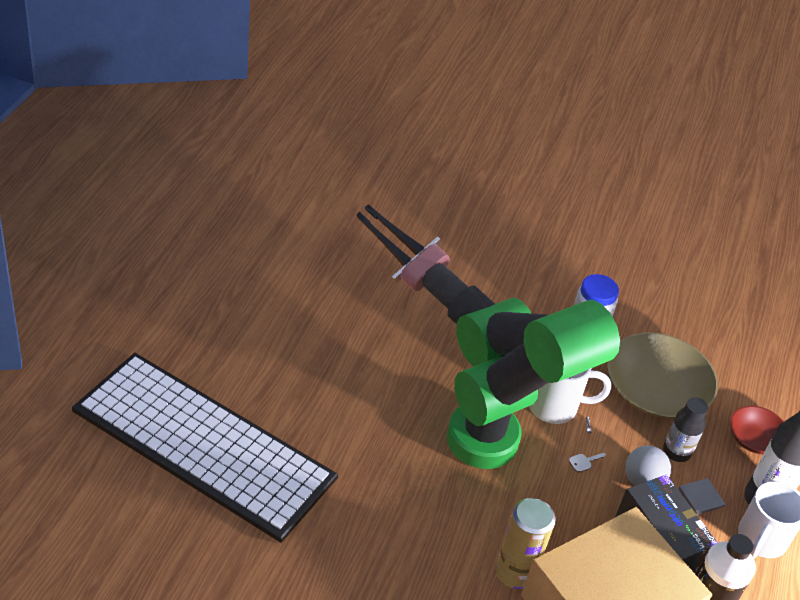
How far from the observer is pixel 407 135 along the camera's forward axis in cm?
224.8

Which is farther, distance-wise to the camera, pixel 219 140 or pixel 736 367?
pixel 219 140

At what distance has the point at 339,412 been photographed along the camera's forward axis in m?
1.78

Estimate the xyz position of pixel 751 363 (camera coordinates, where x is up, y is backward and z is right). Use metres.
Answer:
(-0.099, -1.943, 0.551)

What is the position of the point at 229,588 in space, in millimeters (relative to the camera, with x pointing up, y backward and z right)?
(-362, -1558, -214)

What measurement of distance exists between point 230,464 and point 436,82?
99.5 centimetres

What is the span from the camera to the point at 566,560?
154.5 cm

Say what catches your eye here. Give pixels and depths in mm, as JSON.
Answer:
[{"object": "mug", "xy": [767, 529], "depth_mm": 1634}, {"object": "ball", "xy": [646, 464], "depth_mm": 1703}]

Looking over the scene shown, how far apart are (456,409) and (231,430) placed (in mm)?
318

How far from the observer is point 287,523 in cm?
161.9

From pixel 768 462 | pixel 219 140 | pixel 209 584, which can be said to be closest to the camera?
pixel 209 584

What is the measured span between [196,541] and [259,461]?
0.14m

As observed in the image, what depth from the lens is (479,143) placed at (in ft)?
7.40

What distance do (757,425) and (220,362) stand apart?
2.629 feet

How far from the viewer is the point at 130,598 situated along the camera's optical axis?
1.53 metres

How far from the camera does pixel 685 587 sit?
153.7 cm

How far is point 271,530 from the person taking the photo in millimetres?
1609

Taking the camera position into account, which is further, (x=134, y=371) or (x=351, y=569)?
(x=134, y=371)
